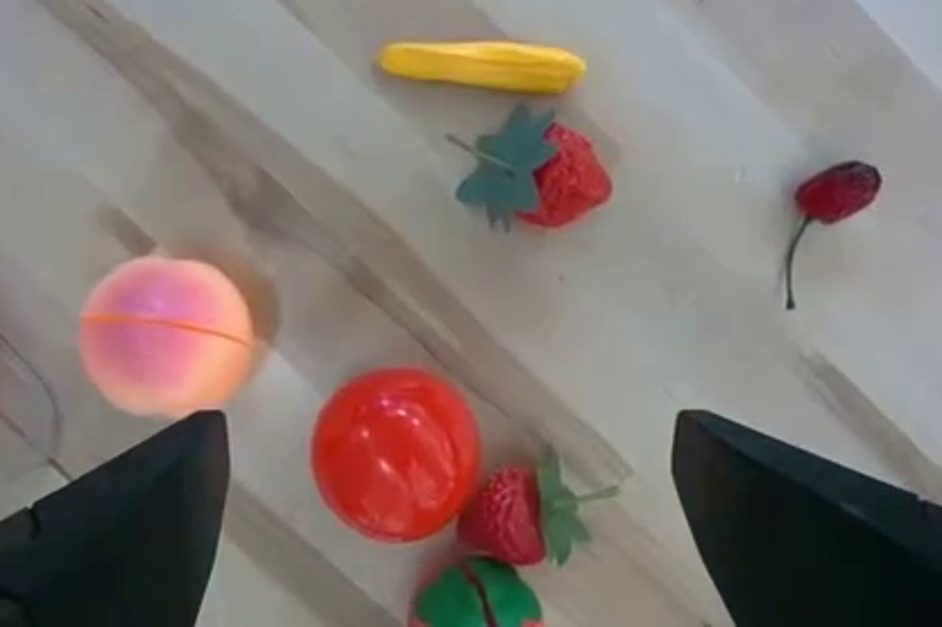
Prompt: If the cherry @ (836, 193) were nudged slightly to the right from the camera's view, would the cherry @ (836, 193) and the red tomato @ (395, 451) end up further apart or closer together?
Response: Further apart.

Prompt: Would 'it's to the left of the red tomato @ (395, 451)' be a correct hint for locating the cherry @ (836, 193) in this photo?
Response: No.

